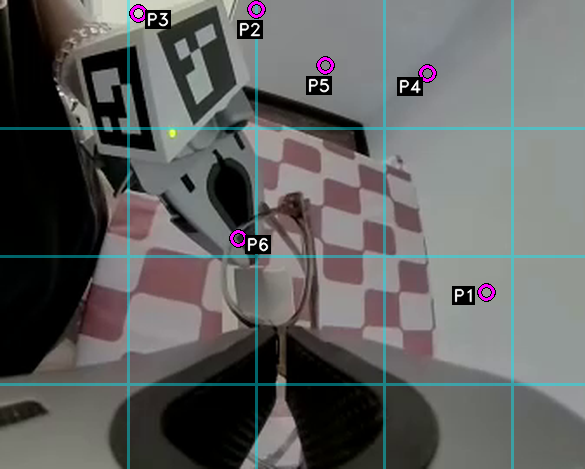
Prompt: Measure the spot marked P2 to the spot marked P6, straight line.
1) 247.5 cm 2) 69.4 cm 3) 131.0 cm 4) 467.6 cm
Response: 3

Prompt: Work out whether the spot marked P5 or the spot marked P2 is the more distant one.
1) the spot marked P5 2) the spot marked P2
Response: 1

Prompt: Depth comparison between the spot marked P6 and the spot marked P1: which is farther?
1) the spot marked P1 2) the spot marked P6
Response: 1

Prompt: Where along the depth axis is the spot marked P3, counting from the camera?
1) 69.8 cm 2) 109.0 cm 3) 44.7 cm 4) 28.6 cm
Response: 2

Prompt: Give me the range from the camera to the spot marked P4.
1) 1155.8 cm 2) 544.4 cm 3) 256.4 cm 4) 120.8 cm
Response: 4

